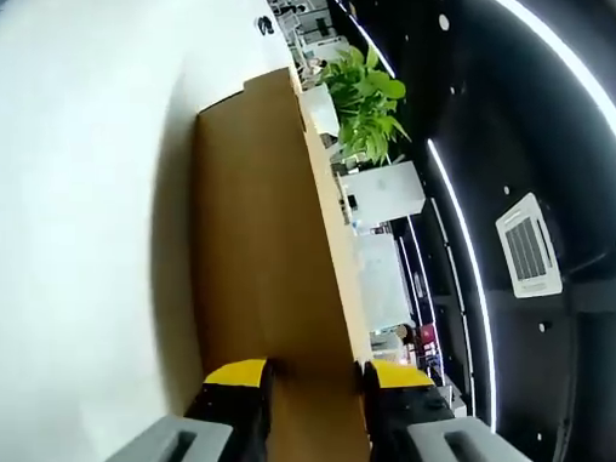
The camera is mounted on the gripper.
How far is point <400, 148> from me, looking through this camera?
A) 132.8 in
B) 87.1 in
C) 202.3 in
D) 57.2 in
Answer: C
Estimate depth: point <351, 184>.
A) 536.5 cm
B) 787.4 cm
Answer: A
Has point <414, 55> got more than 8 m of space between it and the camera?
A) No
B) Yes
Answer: A
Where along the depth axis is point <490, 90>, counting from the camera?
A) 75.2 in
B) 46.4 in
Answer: A
